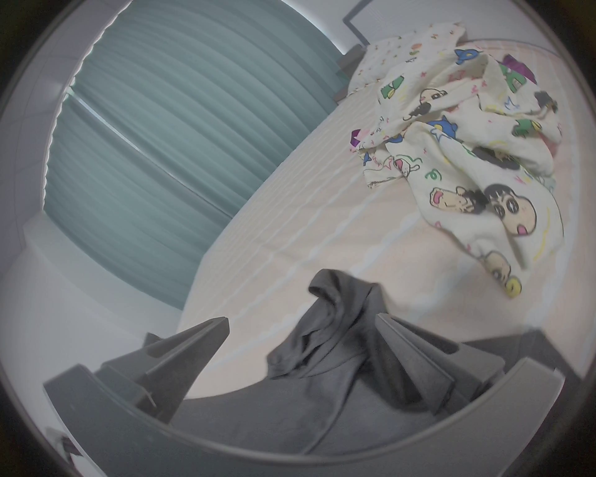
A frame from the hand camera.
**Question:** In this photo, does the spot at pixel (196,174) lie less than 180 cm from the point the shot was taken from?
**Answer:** Yes

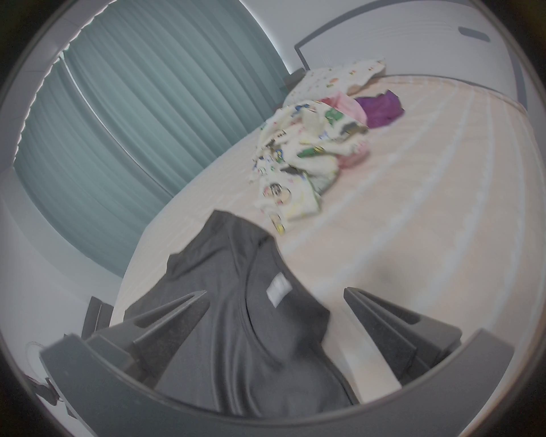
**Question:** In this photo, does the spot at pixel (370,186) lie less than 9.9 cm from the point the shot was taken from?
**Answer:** No

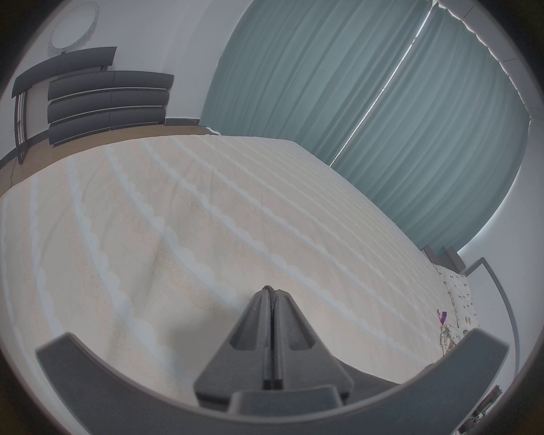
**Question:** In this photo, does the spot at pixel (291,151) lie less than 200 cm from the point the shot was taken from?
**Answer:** Yes

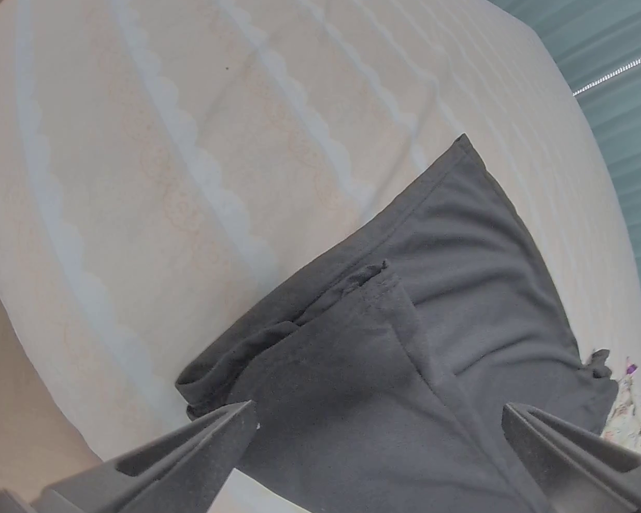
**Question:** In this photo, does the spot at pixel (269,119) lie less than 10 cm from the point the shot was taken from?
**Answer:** No

